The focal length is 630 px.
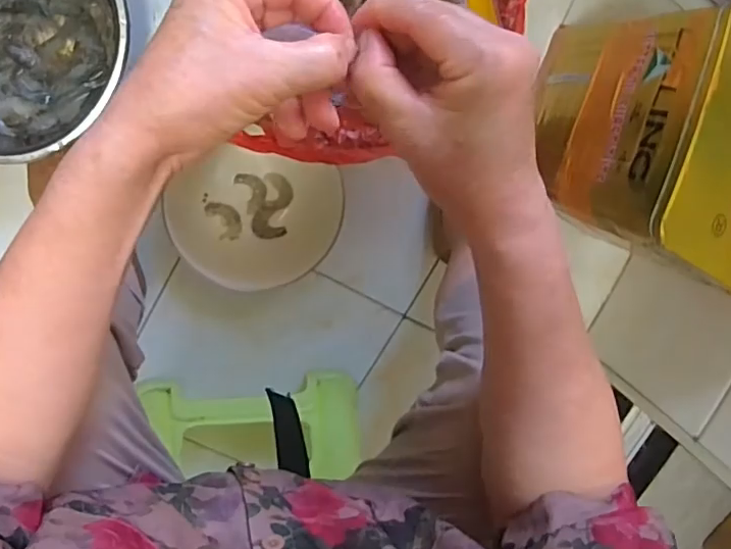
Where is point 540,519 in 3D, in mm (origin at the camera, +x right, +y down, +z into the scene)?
(107, 143, 340)

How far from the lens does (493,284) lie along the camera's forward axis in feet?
0.991

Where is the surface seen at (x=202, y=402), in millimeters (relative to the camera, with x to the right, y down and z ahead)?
(-205, 167, 779)

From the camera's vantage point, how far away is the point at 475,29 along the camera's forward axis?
247 mm

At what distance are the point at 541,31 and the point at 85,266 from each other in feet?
2.366

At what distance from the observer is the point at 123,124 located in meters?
0.239

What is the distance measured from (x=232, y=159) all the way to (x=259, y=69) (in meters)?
0.525

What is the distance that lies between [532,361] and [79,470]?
0.271 metres

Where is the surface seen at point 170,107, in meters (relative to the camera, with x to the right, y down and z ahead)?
(-0.078, -0.067, 0.239)

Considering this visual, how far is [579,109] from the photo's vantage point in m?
0.671

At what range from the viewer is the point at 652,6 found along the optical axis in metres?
0.820

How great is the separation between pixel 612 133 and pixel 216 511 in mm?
497

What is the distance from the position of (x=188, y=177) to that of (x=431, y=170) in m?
0.530

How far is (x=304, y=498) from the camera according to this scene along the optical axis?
36.5 centimetres

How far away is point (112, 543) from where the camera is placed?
0.264 meters

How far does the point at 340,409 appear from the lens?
82.1 cm

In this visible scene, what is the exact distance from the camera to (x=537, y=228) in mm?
284
